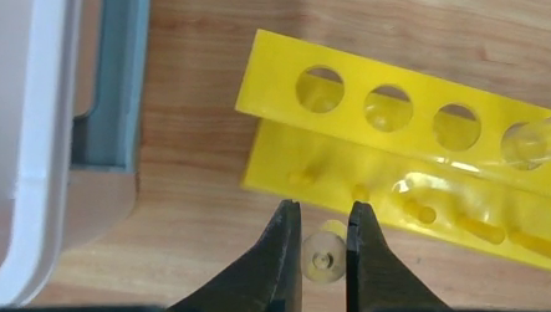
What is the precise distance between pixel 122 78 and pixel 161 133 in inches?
4.78

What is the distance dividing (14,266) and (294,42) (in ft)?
0.452

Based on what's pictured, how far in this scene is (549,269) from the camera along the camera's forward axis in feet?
0.969

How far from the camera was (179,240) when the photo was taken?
0.337 metres

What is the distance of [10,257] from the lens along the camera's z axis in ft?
0.641

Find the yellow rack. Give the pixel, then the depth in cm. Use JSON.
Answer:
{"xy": [476, 137], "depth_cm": 23.0}

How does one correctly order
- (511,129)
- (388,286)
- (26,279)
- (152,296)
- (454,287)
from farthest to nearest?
1. (152,296)
2. (454,287)
3. (511,129)
4. (26,279)
5. (388,286)

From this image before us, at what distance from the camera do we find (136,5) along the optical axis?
0.721 feet

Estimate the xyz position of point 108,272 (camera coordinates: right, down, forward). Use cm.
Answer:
(-9.9, 7.1, 34.2)

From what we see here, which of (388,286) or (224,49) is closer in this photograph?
(388,286)

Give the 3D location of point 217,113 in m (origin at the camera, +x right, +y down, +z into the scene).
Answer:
(-0.034, -0.026, 0.337)

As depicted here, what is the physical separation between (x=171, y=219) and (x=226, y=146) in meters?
0.056

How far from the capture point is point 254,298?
8.3 centimetres

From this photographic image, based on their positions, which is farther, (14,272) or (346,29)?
(346,29)

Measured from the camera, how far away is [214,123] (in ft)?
1.107

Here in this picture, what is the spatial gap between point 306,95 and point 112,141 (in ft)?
0.274

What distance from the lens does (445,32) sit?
32.0cm

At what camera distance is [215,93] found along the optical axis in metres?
0.338
